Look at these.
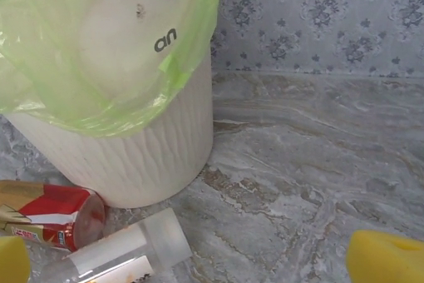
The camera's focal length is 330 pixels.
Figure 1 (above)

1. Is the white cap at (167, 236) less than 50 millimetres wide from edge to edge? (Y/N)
Y
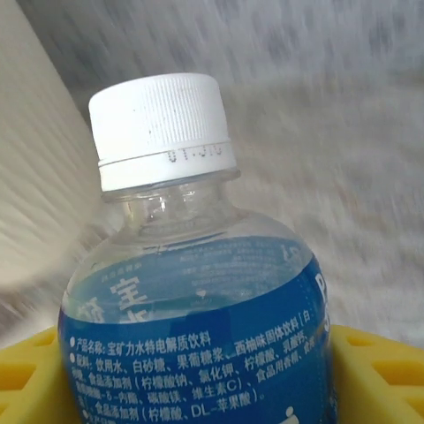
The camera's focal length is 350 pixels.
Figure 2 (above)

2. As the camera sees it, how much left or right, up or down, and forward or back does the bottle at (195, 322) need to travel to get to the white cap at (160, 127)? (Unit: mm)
Left by 8 millimetres, up by 37 millimetres, forward by 17 millimetres
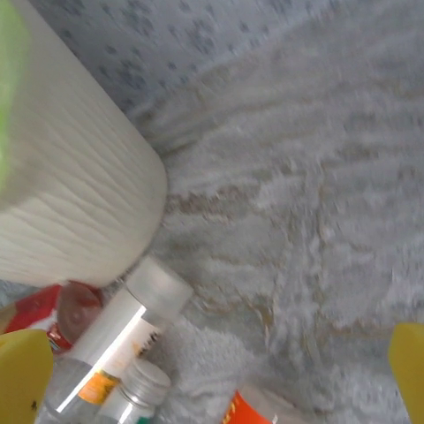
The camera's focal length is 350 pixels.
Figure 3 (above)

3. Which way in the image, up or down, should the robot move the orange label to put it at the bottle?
Up
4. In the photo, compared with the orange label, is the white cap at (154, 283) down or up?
Up
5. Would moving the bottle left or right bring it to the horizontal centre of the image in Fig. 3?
Right
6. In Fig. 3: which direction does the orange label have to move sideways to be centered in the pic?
Right
